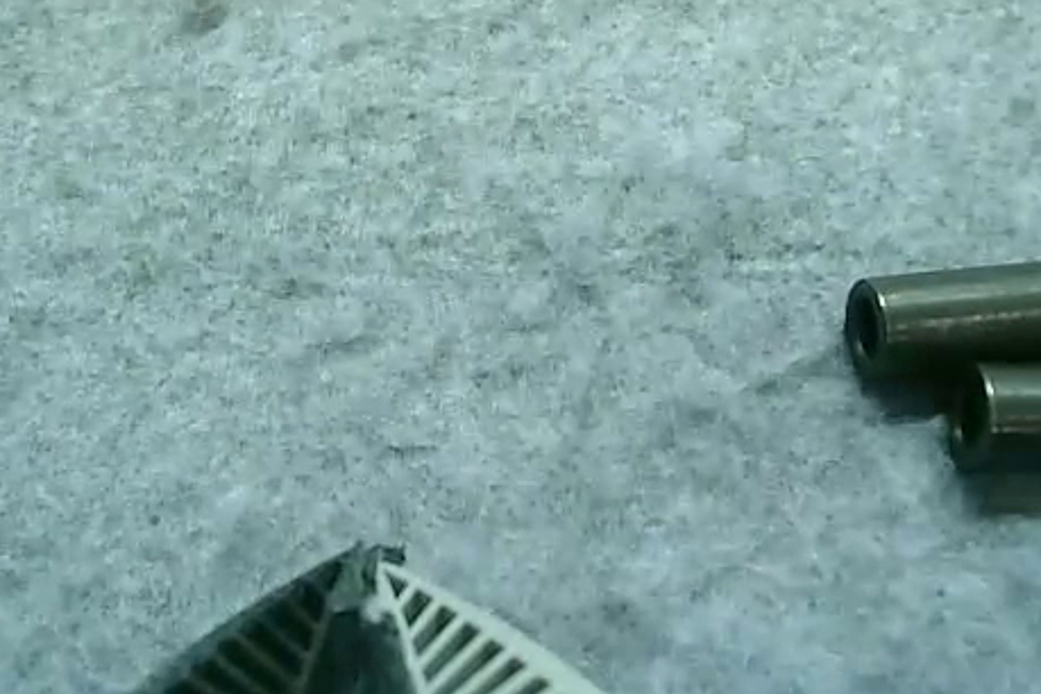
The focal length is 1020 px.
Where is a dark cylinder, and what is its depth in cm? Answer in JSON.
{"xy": [928, 323], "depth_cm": 17.3}
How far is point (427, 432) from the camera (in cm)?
18.9
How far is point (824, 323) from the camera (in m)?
0.191
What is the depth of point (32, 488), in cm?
19.3
